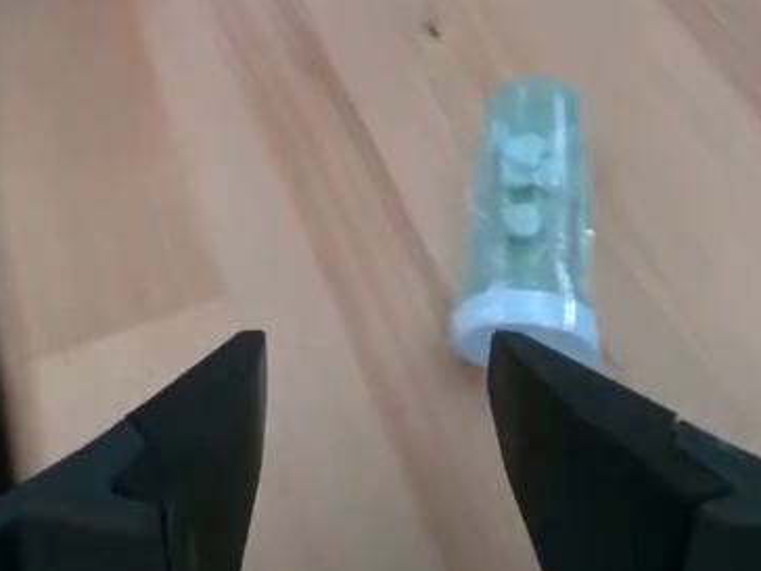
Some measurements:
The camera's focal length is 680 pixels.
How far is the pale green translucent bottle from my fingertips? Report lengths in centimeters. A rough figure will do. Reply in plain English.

That's about 4 cm.

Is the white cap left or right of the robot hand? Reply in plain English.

Should be right.

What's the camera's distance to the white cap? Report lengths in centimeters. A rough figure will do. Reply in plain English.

Roughly 12 cm from the viewpoint.

